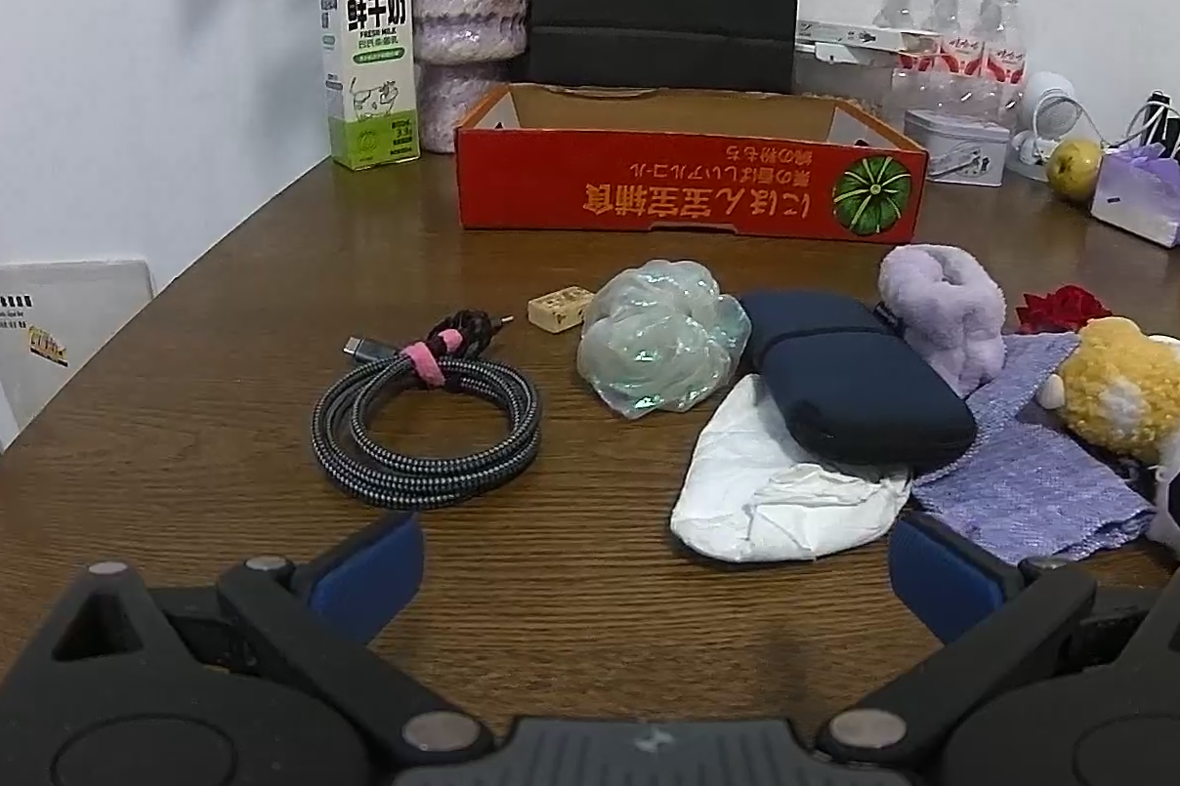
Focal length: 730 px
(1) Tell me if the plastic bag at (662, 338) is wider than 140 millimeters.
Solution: no
